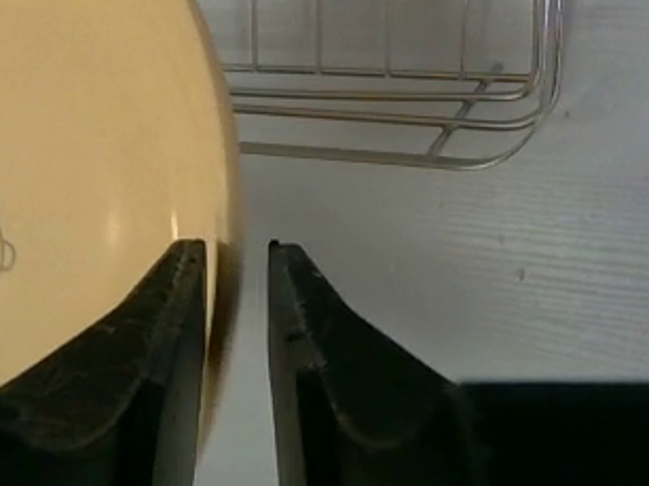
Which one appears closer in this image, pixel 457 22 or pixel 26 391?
pixel 26 391

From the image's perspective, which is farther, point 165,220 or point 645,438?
point 165,220

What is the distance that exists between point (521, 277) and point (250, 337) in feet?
0.436

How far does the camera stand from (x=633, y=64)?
1.029ft

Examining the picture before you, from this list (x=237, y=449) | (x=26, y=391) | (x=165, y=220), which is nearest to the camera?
(x=26, y=391)

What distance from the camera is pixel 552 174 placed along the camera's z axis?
33.5 cm

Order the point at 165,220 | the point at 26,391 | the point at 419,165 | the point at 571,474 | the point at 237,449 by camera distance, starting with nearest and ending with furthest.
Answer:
the point at 571,474 → the point at 26,391 → the point at 165,220 → the point at 419,165 → the point at 237,449

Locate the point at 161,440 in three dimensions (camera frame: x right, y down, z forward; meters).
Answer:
(-0.015, 0.018, 0.080)

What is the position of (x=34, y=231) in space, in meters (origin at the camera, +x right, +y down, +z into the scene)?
(-0.069, -0.003, 0.193)

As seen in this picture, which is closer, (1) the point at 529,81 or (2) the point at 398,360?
(2) the point at 398,360

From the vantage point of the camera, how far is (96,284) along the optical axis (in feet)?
0.611

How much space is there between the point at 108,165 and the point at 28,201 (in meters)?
0.027

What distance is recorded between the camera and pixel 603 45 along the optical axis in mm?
315

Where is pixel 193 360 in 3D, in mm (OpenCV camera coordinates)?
(-18, 16, 116)

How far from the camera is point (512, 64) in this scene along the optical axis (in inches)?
12.95

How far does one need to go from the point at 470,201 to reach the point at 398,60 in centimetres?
6.5

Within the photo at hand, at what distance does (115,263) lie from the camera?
18.3 cm

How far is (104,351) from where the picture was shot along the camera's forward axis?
91 mm

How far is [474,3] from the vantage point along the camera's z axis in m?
0.327

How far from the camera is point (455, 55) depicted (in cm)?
33.6

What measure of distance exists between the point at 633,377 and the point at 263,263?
0.532 feet

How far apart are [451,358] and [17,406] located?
1.021 ft

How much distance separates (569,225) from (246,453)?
0.197m
